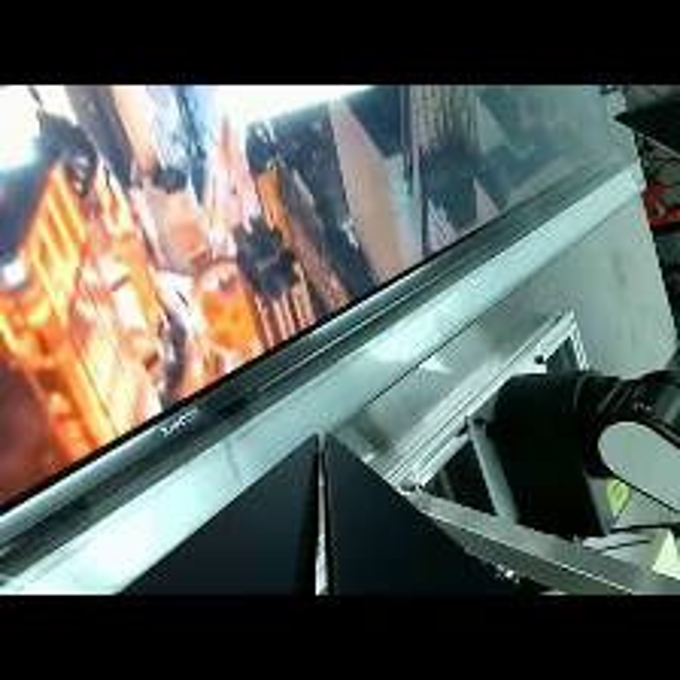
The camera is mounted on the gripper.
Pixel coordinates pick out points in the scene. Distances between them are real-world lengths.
What's the length of the vector from pixel column 639, row 180 to pixel column 526, row 141?
Answer:
Approximately 31.7 cm
Give me the depth of pixel column 526, row 141.
Answer:
Approximately 74.0 cm
What's the range from the camera to pixel column 332, row 107?
Answer:
Approximately 52.7 cm
quick q: pixel column 37, row 207 under 50 cm from the cam?
Answer:
Yep
